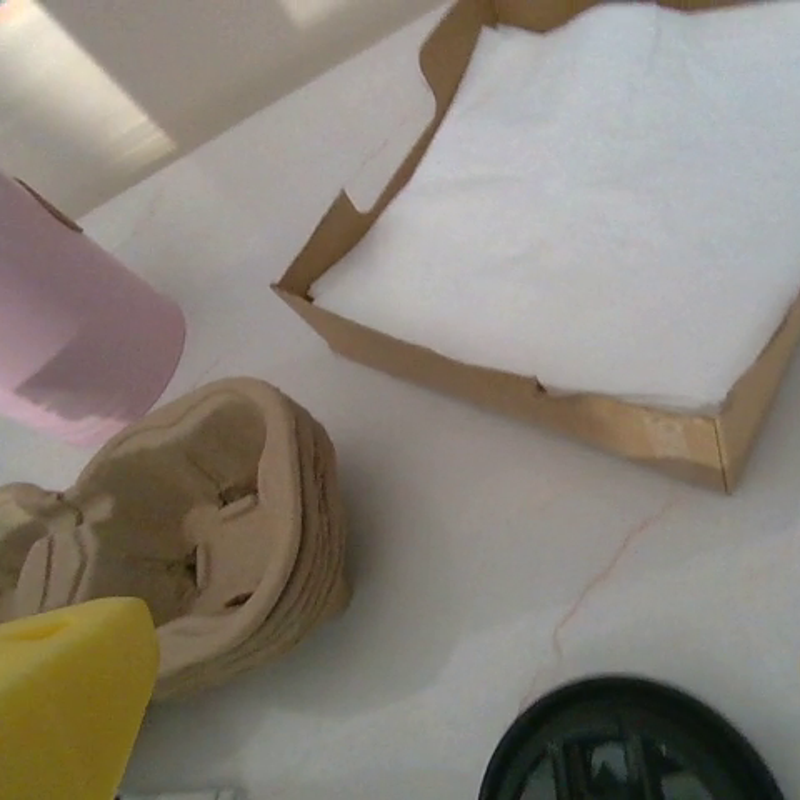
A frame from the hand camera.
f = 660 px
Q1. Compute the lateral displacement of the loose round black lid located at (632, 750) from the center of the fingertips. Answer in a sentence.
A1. I need to move sideways to line up with the loose round black lid located at (632, 750), and the move is 4.2 cm right.

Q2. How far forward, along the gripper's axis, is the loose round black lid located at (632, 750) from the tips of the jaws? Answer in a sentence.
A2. The approach depth from the fingertips to the loose round black lid located at (632, 750) is about 4.6 cm.

